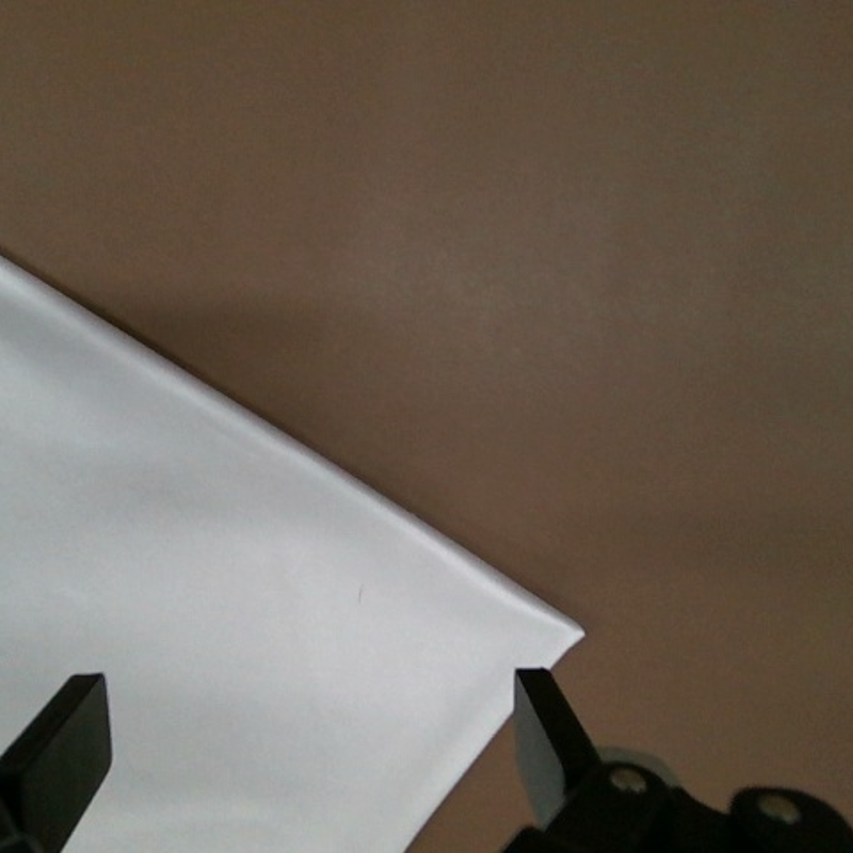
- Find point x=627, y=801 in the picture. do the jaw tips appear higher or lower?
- higher
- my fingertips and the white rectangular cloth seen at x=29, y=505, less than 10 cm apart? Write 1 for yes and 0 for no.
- 0
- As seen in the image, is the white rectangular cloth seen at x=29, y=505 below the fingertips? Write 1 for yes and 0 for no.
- 0
